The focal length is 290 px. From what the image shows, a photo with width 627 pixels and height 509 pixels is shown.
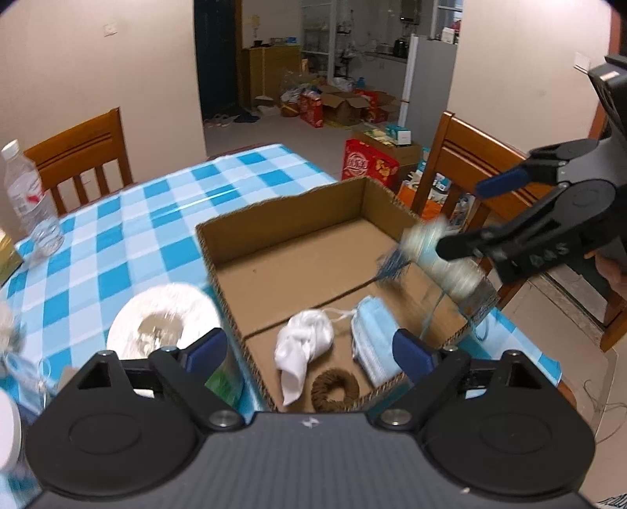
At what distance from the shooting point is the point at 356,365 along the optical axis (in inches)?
10.83

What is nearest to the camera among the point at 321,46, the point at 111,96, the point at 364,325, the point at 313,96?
the point at 364,325

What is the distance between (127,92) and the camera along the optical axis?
1.372 metres

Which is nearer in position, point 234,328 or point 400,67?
point 234,328

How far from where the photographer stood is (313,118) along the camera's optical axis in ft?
9.400

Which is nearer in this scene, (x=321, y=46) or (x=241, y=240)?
(x=241, y=240)

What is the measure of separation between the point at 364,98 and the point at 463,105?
1793 mm

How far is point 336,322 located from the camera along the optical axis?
1.010 feet

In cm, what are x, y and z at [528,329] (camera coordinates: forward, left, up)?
(118.6, -113.5, -34.3)

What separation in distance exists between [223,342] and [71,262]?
0.430 meters

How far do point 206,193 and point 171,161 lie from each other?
67.82 inches

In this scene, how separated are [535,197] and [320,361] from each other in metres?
0.538

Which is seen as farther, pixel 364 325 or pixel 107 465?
pixel 364 325

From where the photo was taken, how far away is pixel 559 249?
10.3cm

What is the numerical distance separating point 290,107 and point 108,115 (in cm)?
294.5

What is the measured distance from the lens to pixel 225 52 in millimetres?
2916

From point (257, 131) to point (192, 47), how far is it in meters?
1.384

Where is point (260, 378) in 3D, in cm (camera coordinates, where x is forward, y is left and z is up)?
(20.0, 3.7, -8.4)

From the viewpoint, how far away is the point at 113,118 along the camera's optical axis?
630 millimetres

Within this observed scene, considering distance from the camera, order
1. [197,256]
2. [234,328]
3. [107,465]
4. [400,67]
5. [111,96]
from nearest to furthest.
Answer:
[107,465]
[234,328]
[197,256]
[111,96]
[400,67]

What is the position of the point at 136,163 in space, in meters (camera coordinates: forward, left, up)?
(1.723, 1.235, 0.709)

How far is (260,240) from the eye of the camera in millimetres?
375

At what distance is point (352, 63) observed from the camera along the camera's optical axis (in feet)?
12.024
